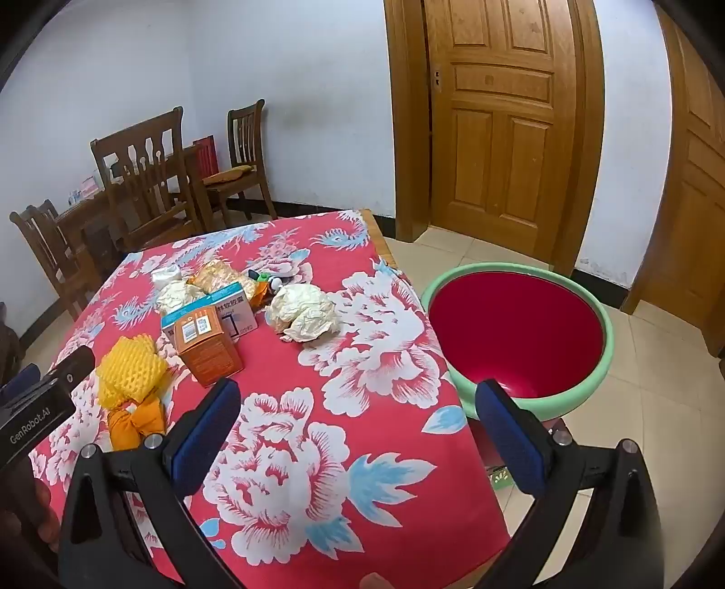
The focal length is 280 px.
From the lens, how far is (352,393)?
0.678ft

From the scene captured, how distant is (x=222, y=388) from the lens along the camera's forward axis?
92mm

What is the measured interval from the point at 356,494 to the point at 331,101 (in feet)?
5.414

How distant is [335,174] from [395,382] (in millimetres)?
1570

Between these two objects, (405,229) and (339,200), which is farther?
(339,200)

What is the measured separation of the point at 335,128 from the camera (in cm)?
134.9

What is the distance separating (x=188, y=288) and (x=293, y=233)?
0.769 feet

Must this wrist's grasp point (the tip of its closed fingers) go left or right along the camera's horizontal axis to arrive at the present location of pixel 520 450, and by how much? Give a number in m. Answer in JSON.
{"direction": "right", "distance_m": 0.048}

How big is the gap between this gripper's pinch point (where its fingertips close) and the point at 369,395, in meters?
0.083

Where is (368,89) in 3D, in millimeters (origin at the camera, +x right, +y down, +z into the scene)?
(42, -1057, 1100)

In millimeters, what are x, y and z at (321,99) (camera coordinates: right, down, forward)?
(-215, -1135, 1265)

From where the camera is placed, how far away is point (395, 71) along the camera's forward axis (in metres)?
0.971

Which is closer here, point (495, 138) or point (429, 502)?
point (429, 502)

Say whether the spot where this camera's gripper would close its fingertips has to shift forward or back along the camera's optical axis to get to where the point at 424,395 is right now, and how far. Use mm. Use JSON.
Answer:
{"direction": "forward", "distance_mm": 70}

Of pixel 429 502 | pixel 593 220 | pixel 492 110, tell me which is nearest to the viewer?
pixel 429 502

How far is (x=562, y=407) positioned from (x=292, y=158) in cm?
187.3

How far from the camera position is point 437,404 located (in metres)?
0.192

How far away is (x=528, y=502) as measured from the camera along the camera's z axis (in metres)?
0.456

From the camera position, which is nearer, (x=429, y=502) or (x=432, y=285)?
(x=429, y=502)

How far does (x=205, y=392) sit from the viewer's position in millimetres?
210

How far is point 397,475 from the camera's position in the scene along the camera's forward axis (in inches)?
6.00

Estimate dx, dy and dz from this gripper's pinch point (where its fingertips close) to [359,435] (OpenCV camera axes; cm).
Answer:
(-0.2, 5.8, 4.9)

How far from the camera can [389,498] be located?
0.459ft

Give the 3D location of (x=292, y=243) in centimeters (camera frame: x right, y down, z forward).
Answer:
(-10.4, -8.7, 41.6)

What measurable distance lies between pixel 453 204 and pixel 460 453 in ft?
5.132

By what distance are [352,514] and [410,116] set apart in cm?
145.0

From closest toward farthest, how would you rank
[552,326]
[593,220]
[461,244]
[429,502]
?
[429,502] < [552,326] < [593,220] < [461,244]
